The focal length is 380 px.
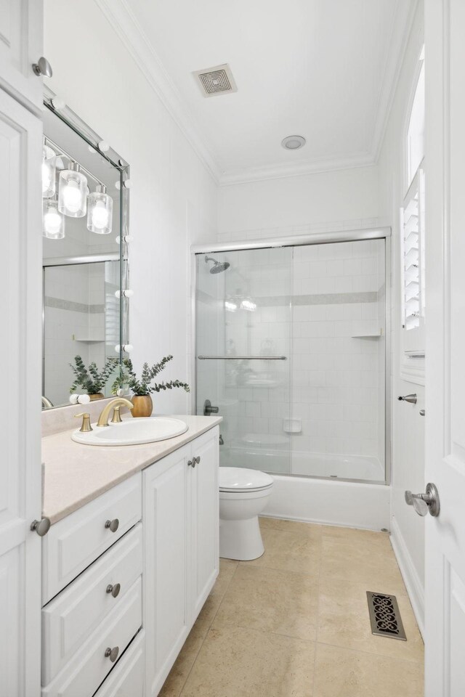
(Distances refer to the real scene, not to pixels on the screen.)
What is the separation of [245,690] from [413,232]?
1.96 meters

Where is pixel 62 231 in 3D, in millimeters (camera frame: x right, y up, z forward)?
(-673, 463, 1504)

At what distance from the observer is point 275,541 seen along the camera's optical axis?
231cm

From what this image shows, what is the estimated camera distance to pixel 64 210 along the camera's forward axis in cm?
151

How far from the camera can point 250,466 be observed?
279 centimetres

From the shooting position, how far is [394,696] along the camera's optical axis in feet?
4.14

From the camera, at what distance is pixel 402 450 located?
211cm

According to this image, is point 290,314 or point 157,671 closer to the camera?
point 157,671

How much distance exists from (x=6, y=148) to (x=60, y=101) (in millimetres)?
1032

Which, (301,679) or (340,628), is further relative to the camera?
(340,628)

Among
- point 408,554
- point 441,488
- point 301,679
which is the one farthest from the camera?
point 408,554

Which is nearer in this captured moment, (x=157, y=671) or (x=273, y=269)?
(x=157, y=671)

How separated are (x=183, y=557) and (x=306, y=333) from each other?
2.07m

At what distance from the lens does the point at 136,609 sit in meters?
1.03

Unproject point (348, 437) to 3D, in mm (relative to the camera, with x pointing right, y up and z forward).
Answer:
(859, -660, 2811)

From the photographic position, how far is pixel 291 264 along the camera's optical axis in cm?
275

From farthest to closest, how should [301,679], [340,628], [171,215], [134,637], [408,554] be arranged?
[171,215], [408,554], [340,628], [301,679], [134,637]

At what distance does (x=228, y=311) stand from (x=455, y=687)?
2.41 metres

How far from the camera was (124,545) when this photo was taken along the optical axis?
0.98 meters

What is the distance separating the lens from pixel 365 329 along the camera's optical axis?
119 inches

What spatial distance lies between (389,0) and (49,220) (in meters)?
1.80

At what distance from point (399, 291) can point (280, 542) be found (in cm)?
165

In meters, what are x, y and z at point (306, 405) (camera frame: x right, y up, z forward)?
(0.57, -0.44, 2.93)
